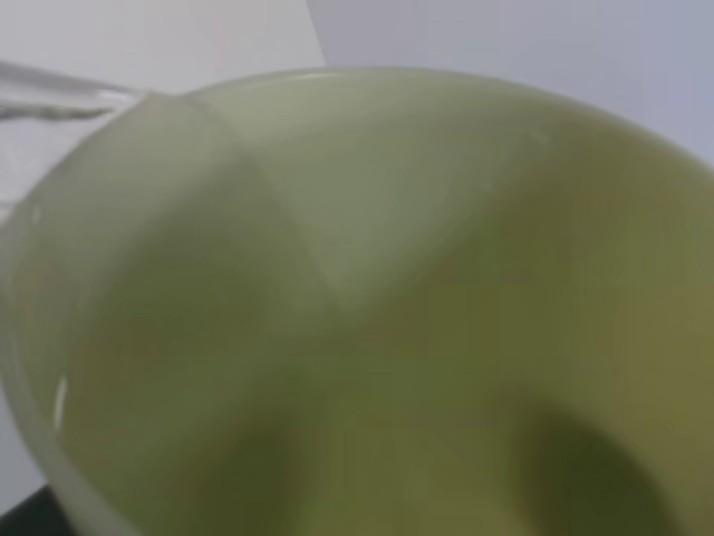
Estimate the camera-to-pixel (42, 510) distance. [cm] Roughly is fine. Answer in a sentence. Its depth is about 8 cm.
